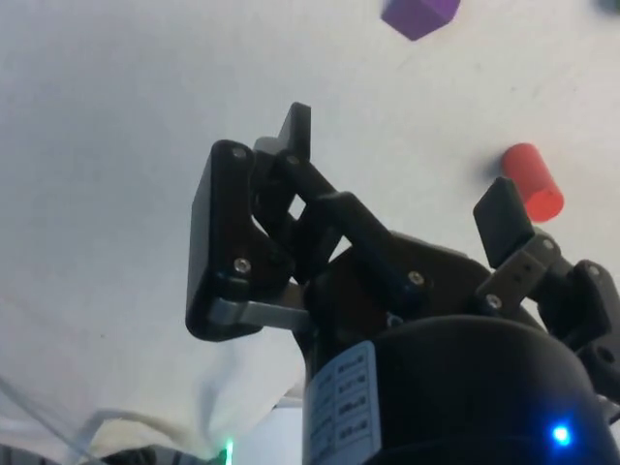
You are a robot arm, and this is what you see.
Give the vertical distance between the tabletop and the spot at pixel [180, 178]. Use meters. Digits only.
0.000

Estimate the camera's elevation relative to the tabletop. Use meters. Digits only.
0.395

